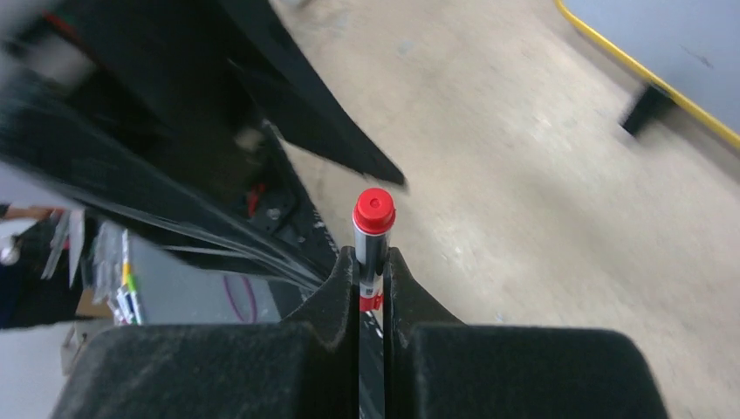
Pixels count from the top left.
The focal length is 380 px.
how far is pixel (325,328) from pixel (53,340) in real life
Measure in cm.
309.7 cm
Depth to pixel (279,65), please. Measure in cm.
14.4 cm
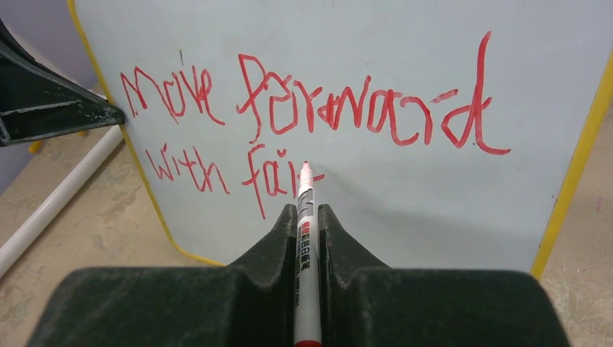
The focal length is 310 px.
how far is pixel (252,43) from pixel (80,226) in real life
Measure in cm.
44.2 cm
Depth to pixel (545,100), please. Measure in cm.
14.9 cm
